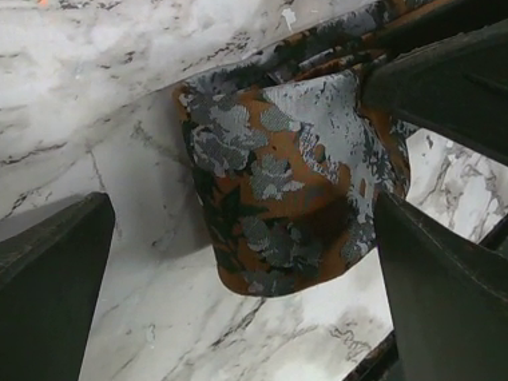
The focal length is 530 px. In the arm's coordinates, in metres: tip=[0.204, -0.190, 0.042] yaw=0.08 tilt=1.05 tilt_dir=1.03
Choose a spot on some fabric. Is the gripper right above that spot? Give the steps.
Fabric: at (293, 162)
Where the gripper would land: (242, 205)
Offset right in the image ≈ 0.003 m
Offset up in the image ≈ 0.014 m
Image right, in the arm's axes = (cos(yaw), sin(yaw)) = (cos(0.08), sin(0.08)) = (0.997, 0.080)
Image up, in the arm's axes = (-sin(yaw), cos(yaw)) = (-0.080, 0.997)
Move = offset right × image right + offset up × image up = 0.003 × (0.997, 0.080) + 0.014 × (-0.080, 0.997) = (0.002, 0.014) m
Goal = tip + move = (0.204, -0.190) + (0.002, 0.014) = (0.206, -0.176) m
Length of the move = √(0.002² + 0.014²) = 0.014 m
Lined up (within 0.02 m)? 0.014 < 0.02, so yes
